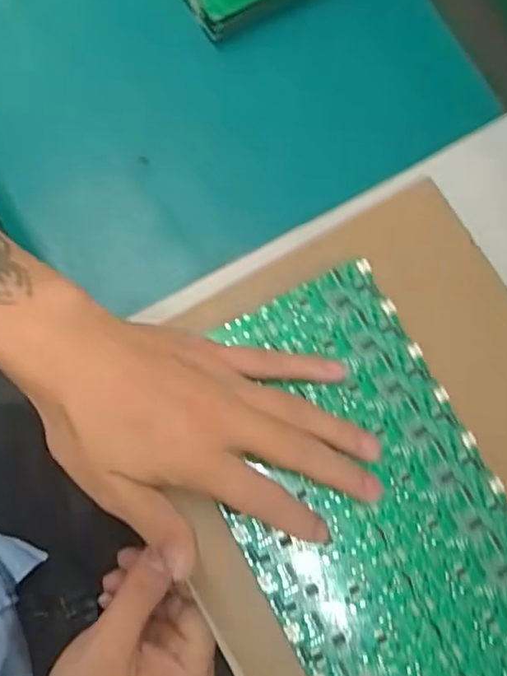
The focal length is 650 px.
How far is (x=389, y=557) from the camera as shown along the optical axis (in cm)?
32.9

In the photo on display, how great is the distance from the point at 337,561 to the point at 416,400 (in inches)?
3.80

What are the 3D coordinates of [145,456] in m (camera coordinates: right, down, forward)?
(-0.050, 0.055, 0.297)

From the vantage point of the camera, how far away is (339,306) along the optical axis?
0.37 m

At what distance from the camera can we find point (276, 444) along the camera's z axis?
1.042ft

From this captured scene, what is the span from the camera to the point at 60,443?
302mm

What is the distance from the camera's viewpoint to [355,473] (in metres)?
0.33

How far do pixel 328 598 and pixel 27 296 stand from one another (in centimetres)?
21.2

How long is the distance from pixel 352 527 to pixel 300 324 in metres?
0.11

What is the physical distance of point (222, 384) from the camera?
32.1cm

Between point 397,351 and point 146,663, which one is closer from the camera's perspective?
point 146,663

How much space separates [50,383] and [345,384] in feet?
0.51

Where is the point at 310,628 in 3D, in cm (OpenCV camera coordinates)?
(2.9, 14.8, 31.8)

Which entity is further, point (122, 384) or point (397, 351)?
point (397, 351)

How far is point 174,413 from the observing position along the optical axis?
0.30 m

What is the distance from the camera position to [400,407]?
352 mm

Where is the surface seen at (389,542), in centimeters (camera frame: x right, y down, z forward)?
(7.1, 10.7, 33.1)

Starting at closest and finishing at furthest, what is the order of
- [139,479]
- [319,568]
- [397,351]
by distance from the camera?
[139,479] < [319,568] < [397,351]

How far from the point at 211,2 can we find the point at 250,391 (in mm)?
246

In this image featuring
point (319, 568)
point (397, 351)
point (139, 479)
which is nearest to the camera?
point (139, 479)

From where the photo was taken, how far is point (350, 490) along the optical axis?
1.084 feet

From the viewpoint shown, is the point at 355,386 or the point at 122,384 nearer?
the point at 122,384

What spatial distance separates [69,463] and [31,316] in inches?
2.79
